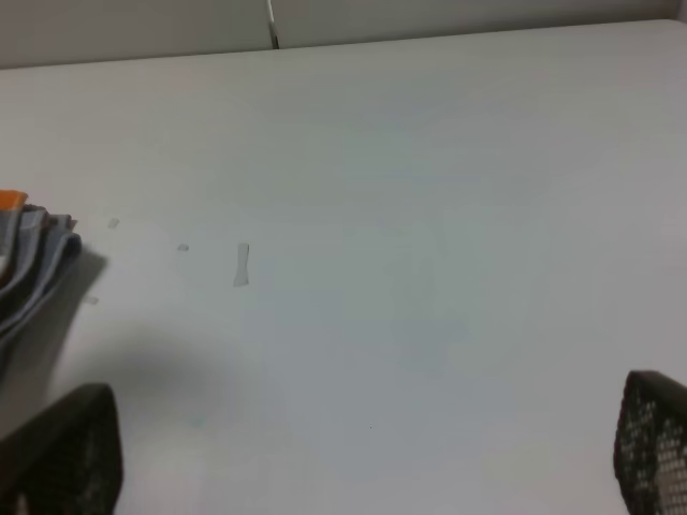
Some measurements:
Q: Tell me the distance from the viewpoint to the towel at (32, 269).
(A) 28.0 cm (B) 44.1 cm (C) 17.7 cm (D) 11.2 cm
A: B
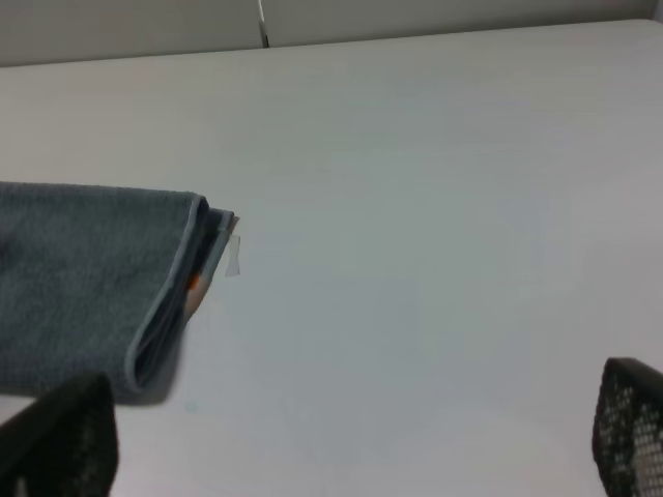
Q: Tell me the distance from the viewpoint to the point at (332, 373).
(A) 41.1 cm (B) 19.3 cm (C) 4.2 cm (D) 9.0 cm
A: A
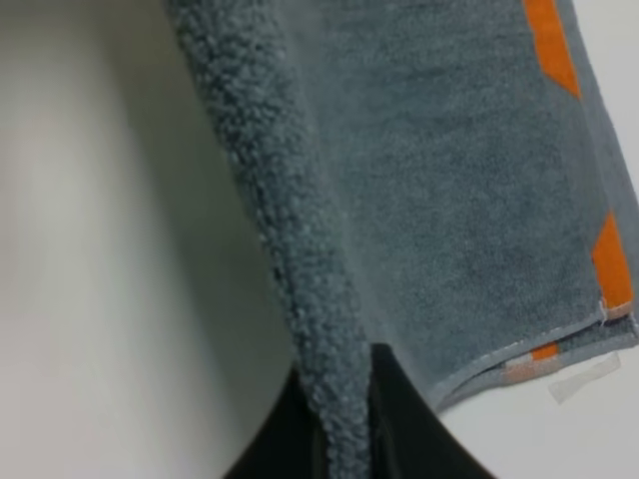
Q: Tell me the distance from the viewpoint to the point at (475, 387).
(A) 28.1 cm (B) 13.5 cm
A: A
